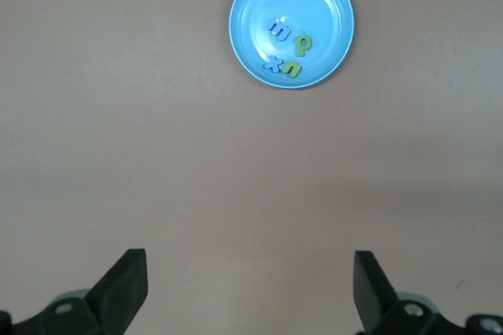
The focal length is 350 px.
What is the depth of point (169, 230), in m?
0.63
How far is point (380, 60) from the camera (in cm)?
57.9
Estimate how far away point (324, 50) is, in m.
0.57
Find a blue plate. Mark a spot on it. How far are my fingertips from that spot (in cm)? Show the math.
Where the fingertips would meet: at (249, 270), depth ≈ 16.4 cm
Blue plate: at (292, 14), depth ≈ 57.2 cm
Forward = object depth - fingertip depth = 57.2 - 16.4 = 40.8 cm
Right of the fingertips ≈ 4.3 cm
Down from the fingertips ≈ -26.4 cm
Straight-line distance = √(forward² + right² + down²) = √(40.8² + 4.3² + (-26.4)²) = 48.8 cm
